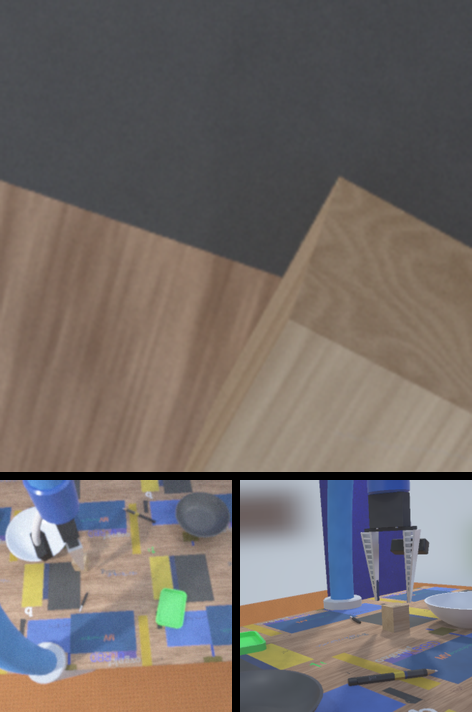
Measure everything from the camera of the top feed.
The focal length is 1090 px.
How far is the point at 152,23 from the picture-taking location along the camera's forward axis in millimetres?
127

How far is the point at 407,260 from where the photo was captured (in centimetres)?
11.4

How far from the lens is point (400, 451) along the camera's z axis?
3.57 inches

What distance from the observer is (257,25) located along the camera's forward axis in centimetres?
12.5

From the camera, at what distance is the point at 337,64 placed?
4.90 inches
